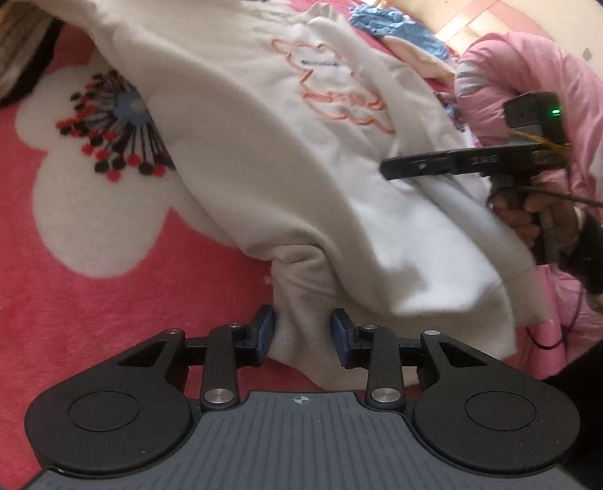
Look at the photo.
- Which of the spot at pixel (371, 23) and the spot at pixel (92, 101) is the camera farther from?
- the spot at pixel (371, 23)
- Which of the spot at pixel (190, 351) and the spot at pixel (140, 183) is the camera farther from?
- the spot at pixel (140, 183)
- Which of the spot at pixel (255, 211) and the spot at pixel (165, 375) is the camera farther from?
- the spot at pixel (255, 211)
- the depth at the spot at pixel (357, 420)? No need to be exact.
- 52 mm
